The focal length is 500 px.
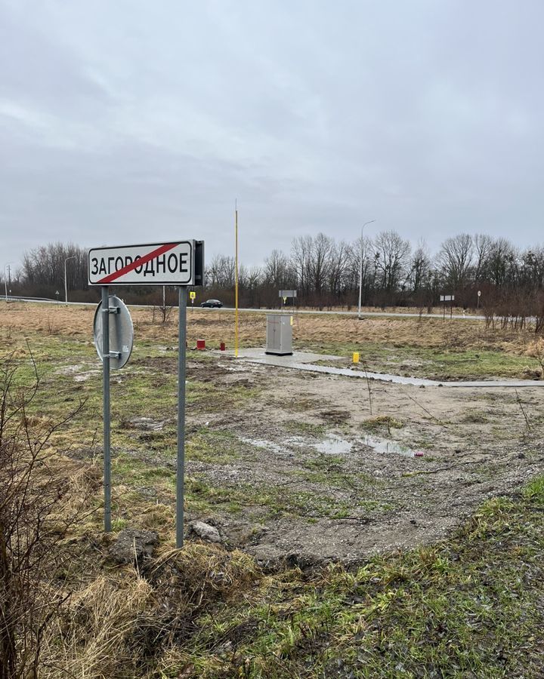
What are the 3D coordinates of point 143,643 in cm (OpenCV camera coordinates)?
(-73, 173, 286)

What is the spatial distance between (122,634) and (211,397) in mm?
7625

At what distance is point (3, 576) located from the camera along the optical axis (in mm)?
2055

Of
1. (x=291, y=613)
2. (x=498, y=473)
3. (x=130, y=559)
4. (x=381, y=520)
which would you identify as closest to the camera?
(x=291, y=613)

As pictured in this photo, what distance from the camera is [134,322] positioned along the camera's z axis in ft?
110

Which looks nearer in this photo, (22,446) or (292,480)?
(22,446)

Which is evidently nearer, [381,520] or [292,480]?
[381,520]

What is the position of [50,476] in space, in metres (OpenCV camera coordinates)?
(-2.36, 1.46, 5.34)

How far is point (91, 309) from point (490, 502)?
55.4 m

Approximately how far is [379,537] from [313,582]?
906 mm

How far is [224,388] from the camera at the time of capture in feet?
37.5

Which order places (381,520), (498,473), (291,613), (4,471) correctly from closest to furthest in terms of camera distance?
(4,471), (291,613), (381,520), (498,473)

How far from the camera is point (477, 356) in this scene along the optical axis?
17.8 metres

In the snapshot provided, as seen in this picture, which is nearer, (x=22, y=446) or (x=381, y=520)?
(x=22, y=446)

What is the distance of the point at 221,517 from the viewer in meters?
4.62

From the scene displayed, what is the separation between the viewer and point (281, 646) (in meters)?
2.62

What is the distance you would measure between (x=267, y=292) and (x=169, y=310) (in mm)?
33586

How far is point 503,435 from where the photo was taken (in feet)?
24.7

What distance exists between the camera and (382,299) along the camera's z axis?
65.1m

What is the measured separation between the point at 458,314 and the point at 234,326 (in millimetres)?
23243

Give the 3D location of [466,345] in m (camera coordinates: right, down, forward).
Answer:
(8.39, 0.24, 21.69)

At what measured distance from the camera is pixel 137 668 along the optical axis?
8.80 feet

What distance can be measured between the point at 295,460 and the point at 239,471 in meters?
0.85
